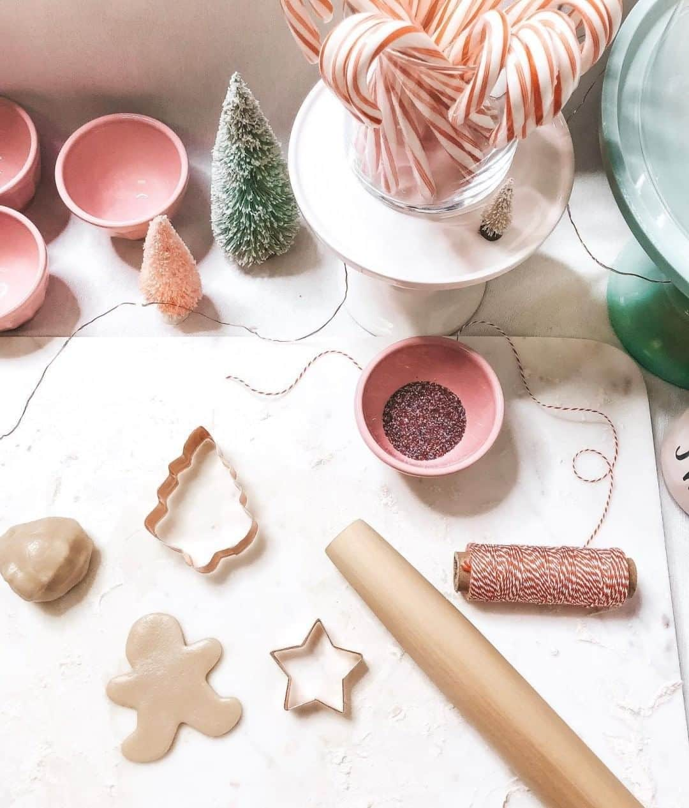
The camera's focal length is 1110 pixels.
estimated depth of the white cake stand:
68cm
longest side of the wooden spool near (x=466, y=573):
12cm
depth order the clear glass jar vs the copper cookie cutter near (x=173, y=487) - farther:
The copper cookie cutter
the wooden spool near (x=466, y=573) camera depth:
72cm
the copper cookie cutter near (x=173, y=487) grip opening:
7cm
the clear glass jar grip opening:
10cm
